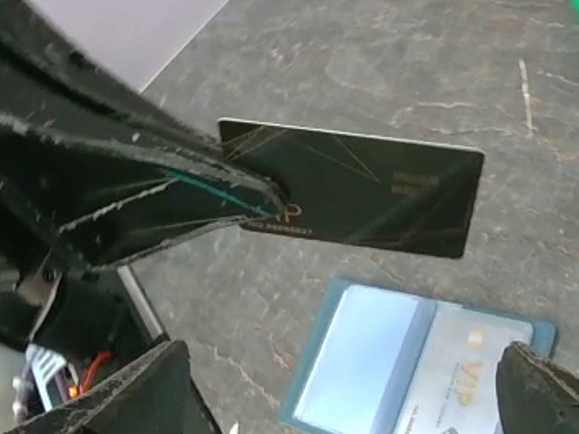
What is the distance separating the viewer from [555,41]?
0.441 metres

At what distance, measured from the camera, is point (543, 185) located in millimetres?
392

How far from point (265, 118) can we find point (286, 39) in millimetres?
88

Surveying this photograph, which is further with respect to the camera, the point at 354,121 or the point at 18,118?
the point at 354,121

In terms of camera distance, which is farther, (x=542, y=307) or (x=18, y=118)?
(x=542, y=307)

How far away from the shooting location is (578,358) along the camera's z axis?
1.078ft

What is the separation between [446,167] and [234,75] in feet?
1.501

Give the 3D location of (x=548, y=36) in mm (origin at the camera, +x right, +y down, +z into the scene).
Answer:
(183, -126, 447)

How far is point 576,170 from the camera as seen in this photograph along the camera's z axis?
38.4 centimetres

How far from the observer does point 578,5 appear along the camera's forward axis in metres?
0.403

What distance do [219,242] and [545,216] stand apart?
261mm

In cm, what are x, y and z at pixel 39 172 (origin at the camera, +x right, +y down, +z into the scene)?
(-8.4, -1.5, 22.7)

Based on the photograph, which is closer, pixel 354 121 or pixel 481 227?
pixel 481 227

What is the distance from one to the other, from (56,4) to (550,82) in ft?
1.664

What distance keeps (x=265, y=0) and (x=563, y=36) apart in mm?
320

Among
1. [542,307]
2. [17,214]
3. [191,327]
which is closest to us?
[17,214]

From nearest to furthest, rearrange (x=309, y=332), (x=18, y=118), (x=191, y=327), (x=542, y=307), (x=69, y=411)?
(x=69, y=411), (x=18, y=118), (x=542, y=307), (x=309, y=332), (x=191, y=327)

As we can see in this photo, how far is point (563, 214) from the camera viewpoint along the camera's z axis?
0.375 metres

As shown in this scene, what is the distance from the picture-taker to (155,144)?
0.218 m

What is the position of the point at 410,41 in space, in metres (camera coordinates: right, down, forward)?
(0.098, -0.140, 0.521)

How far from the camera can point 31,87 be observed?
212 mm

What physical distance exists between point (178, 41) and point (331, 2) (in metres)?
0.197

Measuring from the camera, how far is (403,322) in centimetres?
38.5
